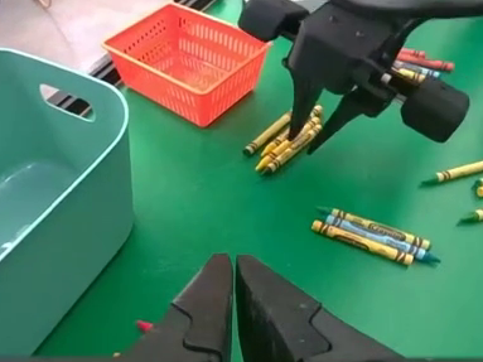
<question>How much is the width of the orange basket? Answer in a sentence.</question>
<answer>It's about 6.1 inches across.</answer>
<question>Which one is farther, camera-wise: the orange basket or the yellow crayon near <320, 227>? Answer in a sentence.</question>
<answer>The orange basket is farther.</answer>
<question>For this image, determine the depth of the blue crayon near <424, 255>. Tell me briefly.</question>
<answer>Depth: 12.3 inches.</answer>
